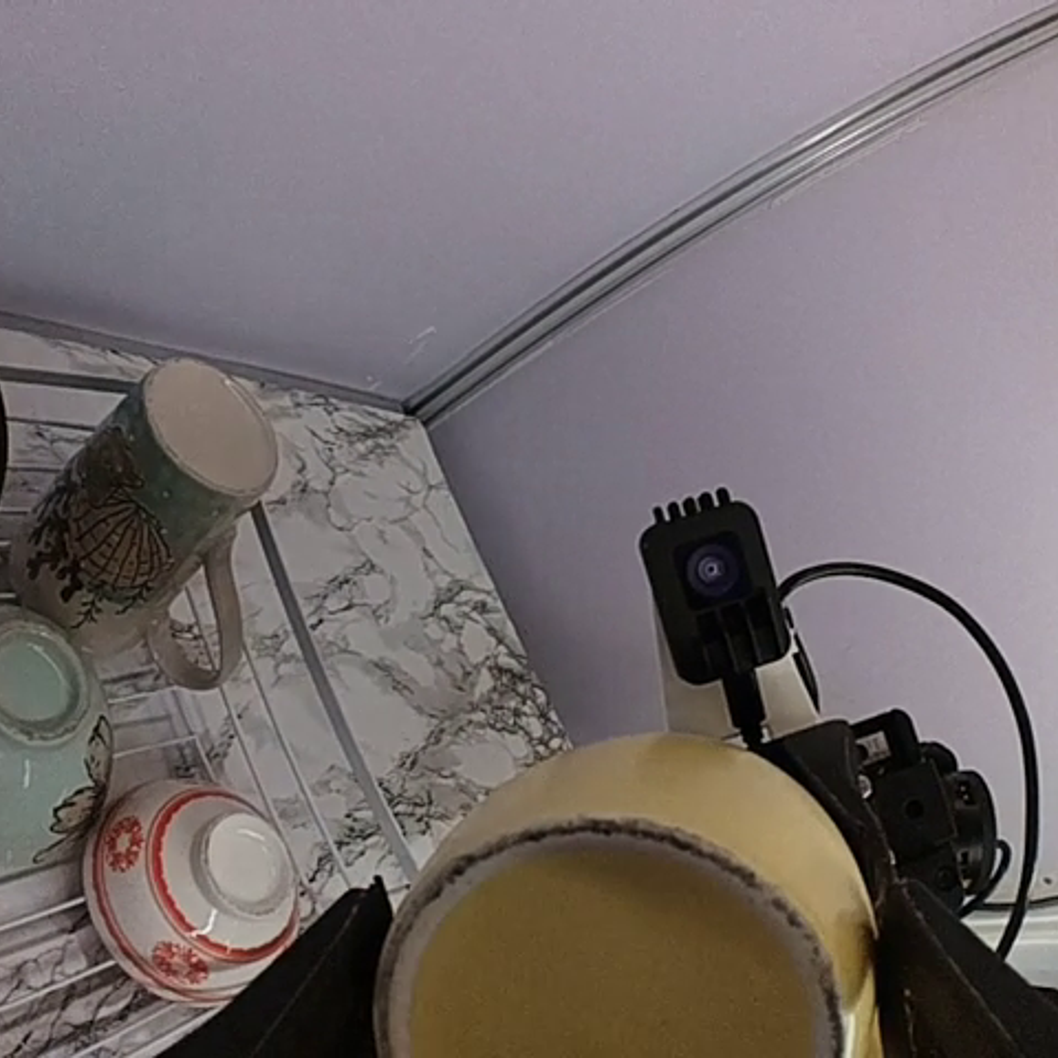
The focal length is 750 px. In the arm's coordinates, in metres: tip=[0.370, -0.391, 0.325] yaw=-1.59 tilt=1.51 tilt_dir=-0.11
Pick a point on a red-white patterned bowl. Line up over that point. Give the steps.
Red-white patterned bowl: at (188, 876)
Going straight down, the gripper lands at: (2, 1038)
Error right in the image: about 0.024 m
Error up in the image: about 0.092 m
Image right, in the arm's axes = (cos(yaw), sin(yaw)) = (cos(-1.59), sin(-1.59)) = (-0.019, -1.000)
Image up, in the arm's axes = (-sin(yaw), cos(yaw)) = (1.000, -0.019)
Move = error right * image right + error up * image up = 0.024 * (-0.019, -1.000) + 0.092 * (1.000, -0.019) = (0.092, -0.026) m
New position = tip + move = (0.370, -0.391) + (0.092, -0.026) = (0.462, -0.417) m
Distance to move = sqrt(0.092^2 + (-0.026)^2) = 0.096 m
Lined up already (within 0.02 m)? 0.096 >= 0.02, so no
